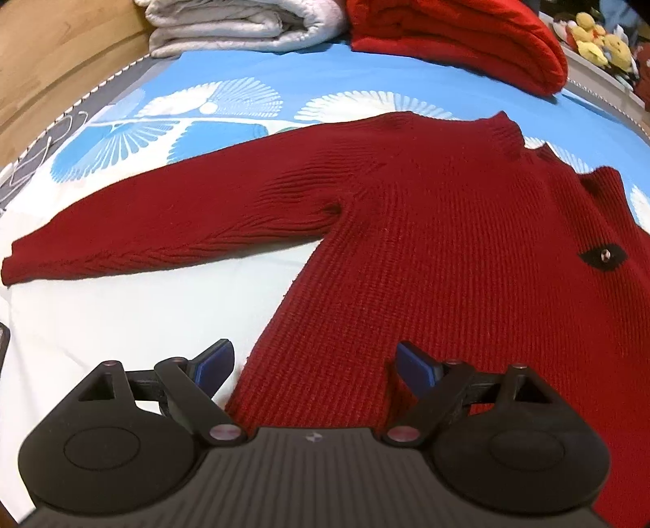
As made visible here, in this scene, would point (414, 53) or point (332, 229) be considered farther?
point (414, 53)

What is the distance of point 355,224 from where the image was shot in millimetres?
235

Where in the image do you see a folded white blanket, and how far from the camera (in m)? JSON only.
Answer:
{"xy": [243, 24], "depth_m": 0.535}

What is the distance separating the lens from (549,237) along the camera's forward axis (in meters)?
0.235

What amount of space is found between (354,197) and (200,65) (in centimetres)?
57.6

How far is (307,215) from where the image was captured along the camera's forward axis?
0.249 meters

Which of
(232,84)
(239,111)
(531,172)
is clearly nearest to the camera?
(531,172)

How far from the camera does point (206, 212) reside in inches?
9.96

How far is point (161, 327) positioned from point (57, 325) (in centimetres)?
12.4

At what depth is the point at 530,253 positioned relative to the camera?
0.734 ft

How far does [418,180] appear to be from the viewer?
269 millimetres

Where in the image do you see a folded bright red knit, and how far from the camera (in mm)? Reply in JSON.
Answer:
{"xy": [454, 36], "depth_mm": 486}

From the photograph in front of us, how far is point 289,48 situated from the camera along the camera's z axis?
0.562 meters

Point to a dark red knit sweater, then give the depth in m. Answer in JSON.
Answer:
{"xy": [439, 252], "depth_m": 0.223}

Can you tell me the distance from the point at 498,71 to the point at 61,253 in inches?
35.25

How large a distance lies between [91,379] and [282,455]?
7.0cm

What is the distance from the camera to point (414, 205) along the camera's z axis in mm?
250

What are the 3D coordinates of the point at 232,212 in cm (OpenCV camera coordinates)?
(-7.1, -5.2, 25.2)

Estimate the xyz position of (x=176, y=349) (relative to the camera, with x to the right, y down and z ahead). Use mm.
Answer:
(-100, 55, 200)

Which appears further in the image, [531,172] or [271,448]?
[531,172]
